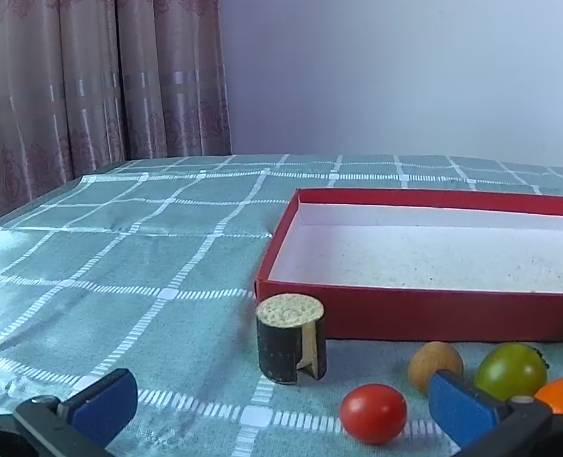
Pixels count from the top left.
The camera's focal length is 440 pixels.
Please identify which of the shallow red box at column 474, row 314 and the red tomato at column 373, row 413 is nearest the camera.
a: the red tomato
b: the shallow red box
a
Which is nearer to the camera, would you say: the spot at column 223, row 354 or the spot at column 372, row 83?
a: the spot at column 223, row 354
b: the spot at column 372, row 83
a
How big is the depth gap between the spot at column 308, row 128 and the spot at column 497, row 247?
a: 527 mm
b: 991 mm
b
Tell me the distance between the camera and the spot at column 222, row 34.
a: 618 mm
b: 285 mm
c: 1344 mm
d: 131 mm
c
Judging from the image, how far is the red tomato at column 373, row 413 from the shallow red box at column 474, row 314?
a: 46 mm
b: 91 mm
b
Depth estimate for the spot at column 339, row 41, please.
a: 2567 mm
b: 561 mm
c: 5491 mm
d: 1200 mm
d
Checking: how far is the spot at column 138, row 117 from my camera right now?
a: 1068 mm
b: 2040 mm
a
